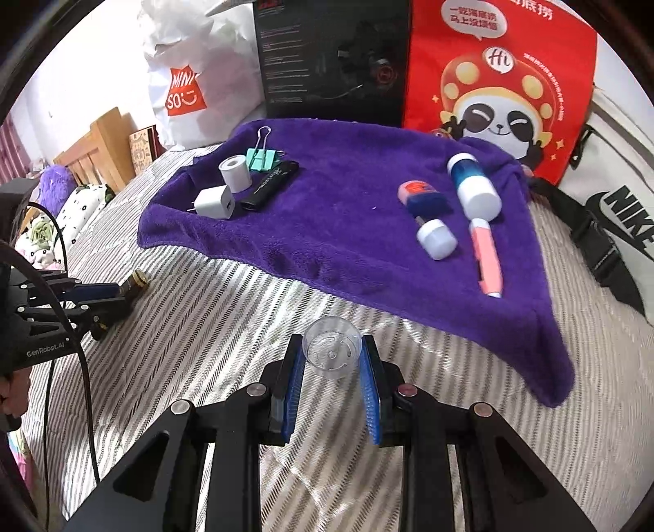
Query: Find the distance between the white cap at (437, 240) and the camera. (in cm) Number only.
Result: 16.3
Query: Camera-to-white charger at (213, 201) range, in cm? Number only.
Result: 19.6
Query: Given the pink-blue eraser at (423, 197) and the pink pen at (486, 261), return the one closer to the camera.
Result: pink pen
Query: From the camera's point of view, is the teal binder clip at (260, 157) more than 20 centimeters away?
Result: Yes
